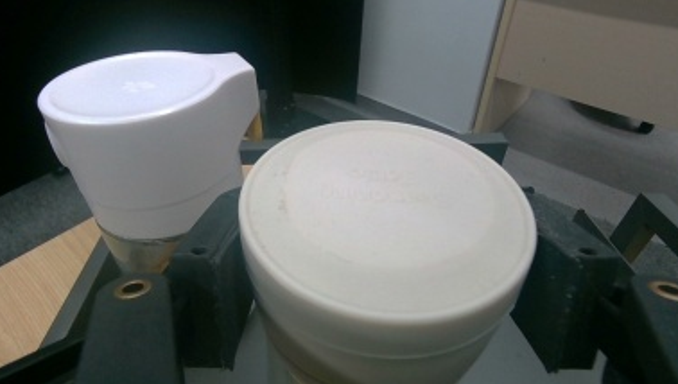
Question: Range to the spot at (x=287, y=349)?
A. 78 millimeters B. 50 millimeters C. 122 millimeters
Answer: A

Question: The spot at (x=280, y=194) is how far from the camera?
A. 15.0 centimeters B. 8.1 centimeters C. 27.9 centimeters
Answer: B

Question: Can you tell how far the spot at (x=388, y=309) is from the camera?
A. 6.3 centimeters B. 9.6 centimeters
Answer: A

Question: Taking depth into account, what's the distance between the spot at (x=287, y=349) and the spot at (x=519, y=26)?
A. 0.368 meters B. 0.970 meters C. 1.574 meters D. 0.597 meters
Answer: C

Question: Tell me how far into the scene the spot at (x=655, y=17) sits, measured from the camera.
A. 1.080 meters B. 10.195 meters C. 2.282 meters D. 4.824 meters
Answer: A

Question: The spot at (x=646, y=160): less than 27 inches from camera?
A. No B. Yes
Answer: A

